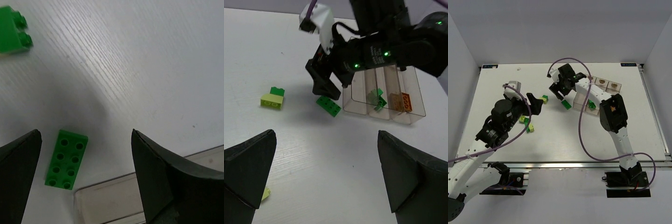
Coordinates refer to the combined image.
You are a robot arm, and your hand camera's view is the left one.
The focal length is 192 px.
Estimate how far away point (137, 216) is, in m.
0.246
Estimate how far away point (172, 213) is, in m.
0.073
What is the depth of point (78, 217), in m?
0.236
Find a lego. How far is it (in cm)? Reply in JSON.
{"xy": [65, 158], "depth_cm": 20.3}
